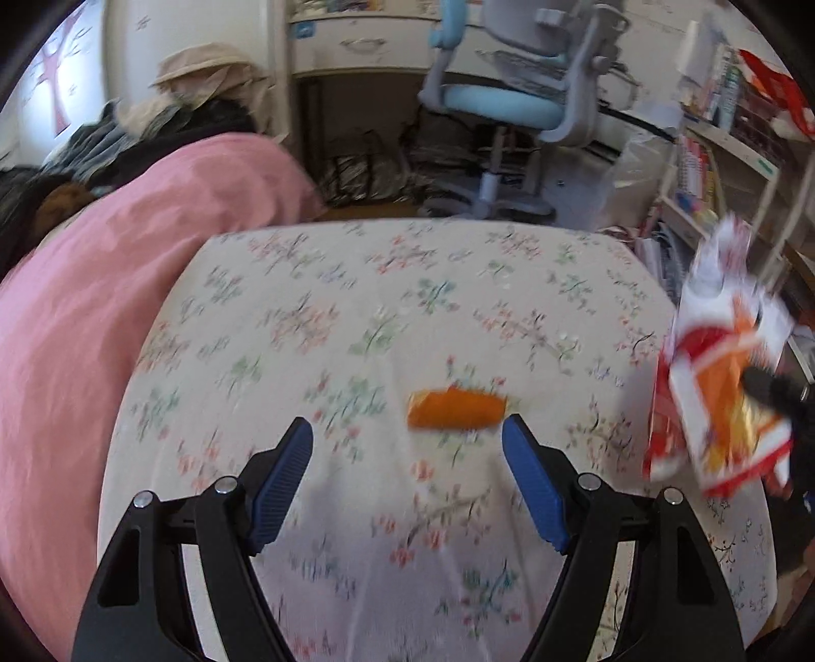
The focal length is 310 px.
Q1. does moving the blue chair at column 510, row 102 to the small orange wrapper at column 456, row 415 mean bringing it closer to the camera or farther from the camera?
A1. closer

Q2. Can you confirm whether the small orange wrapper at column 456, row 415 is narrower than 0.01 meters?
A2. no

Q3. Is the small orange wrapper at column 456, row 415 down or up from the blue chair at column 510, row 102 as it appears in the image?
A3. down

